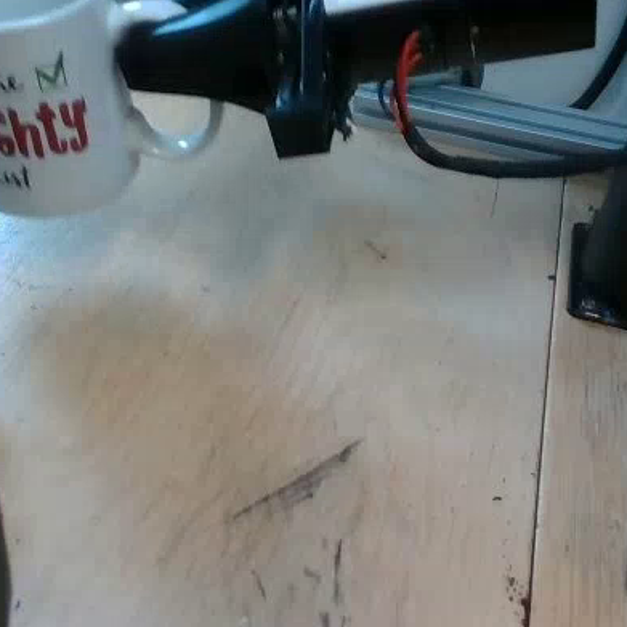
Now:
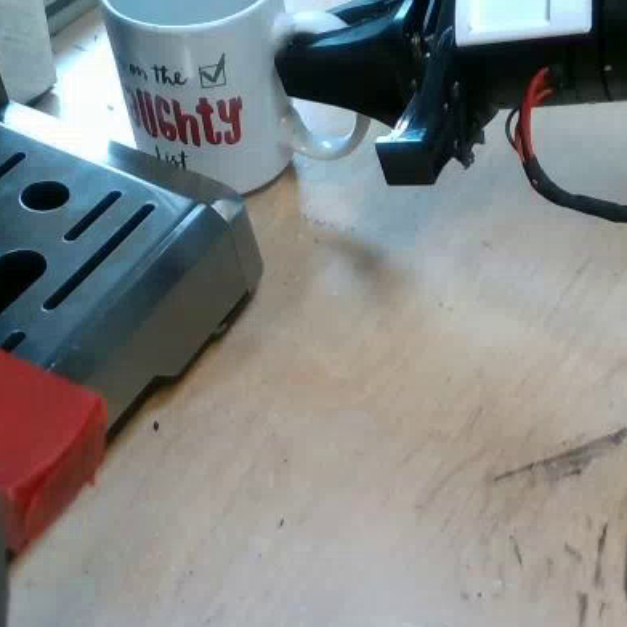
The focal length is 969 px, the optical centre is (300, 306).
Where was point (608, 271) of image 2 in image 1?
[321, 299]
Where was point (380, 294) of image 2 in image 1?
[106, 350]
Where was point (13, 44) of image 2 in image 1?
out of view
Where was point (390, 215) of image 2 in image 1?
[108, 271]
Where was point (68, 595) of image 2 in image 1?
out of view
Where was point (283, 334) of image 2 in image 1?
[4, 408]
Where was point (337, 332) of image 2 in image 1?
[63, 398]
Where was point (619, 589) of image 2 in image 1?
[358, 601]
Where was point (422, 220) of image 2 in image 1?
[140, 272]
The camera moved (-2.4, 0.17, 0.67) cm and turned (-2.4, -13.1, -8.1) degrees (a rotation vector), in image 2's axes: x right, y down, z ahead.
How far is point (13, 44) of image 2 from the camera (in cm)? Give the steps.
Match in image 1: out of view, so can't triangulate
Depth ≈ 49.3 cm
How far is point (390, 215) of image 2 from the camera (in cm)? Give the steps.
Match in image 1: (108, 271)
Lens distortion: small
Corrected for the turn = (108, 271) rotated by (2.4, 13.1, 8.1) degrees = (341, 220)
Shift in x = 341 - 390 = -49 px
Pixels from centre = 341 - 300 = 41 px
Depth = (focal length * move right - pixels from centre * move ahead) / shift = (969 * (-2.4) - 41 * 0.67) / (-49) = (-2325.6 - 27.47) / (-49) = -2353.07 / (-49) = 48.0 cm
